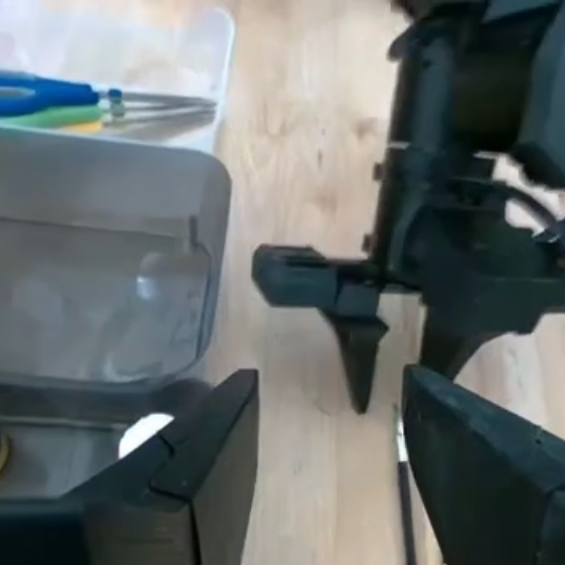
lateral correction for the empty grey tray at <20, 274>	Left
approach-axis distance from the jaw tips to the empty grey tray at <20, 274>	22.8 centimeters
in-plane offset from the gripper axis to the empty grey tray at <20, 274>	18.2 centimeters to the left / 4.9 centimeters down
